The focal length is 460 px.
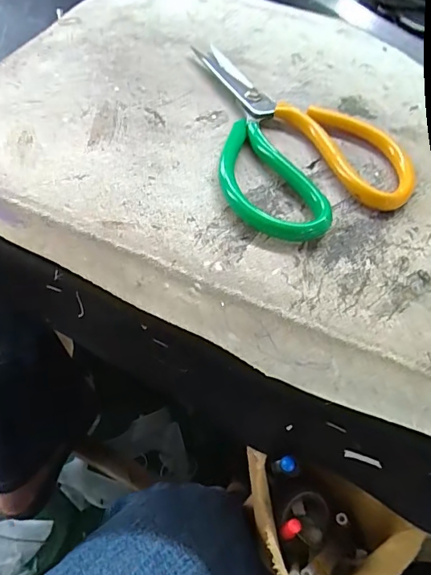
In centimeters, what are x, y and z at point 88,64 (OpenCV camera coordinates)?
(-9.3, -16.2, 33.5)

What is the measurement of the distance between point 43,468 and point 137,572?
0.439 metres

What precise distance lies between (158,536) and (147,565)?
0.017 meters

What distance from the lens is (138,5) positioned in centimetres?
38.6

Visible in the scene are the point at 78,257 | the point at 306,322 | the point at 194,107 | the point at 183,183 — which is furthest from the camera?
the point at 194,107

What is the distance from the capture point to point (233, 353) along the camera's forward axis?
0.233m

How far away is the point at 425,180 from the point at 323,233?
0.086 m

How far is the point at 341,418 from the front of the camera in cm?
23.4

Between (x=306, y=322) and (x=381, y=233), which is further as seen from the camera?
(x=381, y=233)

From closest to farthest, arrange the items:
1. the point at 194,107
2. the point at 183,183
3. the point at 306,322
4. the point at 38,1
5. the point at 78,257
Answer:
the point at 306,322 < the point at 78,257 < the point at 183,183 < the point at 194,107 < the point at 38,1

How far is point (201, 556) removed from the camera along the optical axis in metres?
0.270

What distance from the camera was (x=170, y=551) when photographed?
26.9 centimetres

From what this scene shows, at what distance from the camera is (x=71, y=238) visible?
24.8 centimetres

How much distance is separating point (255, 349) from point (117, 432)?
742mm

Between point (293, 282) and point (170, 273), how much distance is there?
0.063 meters

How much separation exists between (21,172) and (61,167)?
0.023m

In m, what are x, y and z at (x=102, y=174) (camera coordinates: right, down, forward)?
(-0.067, -0.067, 0.271)

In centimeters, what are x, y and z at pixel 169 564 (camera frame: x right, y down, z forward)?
(-2.7, 15.9, 26.4)

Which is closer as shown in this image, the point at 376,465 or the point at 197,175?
the point at 376,465

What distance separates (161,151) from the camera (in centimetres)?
28.5

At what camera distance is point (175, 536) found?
0.903ft

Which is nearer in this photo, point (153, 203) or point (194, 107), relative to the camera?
point (153, 203)

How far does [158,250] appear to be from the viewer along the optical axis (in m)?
0.242
